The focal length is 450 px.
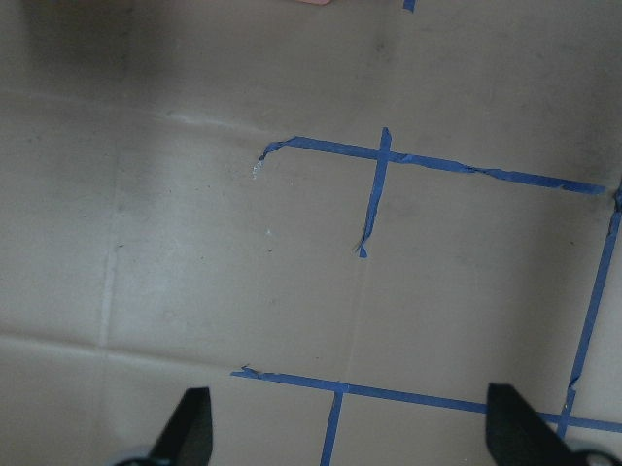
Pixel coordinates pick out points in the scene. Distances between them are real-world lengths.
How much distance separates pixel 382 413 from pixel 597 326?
23.7cm

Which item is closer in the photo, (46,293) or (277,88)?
(277,88)

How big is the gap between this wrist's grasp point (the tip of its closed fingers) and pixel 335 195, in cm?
29.6

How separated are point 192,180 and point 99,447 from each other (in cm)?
30.3

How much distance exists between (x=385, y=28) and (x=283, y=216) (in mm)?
201

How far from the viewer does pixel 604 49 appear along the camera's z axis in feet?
1.380

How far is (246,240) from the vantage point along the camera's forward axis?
0.447 m

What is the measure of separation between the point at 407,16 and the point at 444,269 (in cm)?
24.3

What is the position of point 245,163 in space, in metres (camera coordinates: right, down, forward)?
(-0.065, -0.067, 0.437)

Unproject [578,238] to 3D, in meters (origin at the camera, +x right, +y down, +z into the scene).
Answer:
(0.263, 0.005, 0.446)

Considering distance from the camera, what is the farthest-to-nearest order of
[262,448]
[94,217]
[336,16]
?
[262,448]
[94,217]
[336,16]

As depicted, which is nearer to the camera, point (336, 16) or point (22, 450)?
point (336, 16)

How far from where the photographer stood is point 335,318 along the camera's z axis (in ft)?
1.504

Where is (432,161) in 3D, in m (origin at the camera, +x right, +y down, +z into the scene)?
(0.116, -0.069, 0.436)

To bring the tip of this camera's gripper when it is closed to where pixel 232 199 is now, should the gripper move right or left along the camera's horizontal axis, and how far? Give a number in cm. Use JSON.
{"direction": "left", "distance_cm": 9.0}

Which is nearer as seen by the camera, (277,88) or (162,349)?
(277,88)

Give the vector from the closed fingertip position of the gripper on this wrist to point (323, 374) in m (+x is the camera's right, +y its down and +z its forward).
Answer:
(-0.001, 0.088, 0.307)

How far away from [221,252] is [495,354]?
0.298 metres

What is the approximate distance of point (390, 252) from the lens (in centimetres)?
44.9

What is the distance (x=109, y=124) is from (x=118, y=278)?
150 mm

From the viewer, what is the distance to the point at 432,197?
1.447 feet

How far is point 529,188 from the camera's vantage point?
1.442 feet

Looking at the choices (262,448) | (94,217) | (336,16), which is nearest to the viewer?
(336,16)

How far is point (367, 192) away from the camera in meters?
0.440

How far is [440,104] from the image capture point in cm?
42.8

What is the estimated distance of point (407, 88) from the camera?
1.400ft

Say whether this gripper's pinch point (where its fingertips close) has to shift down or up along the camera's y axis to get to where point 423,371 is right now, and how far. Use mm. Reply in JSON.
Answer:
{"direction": "down", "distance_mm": 85}
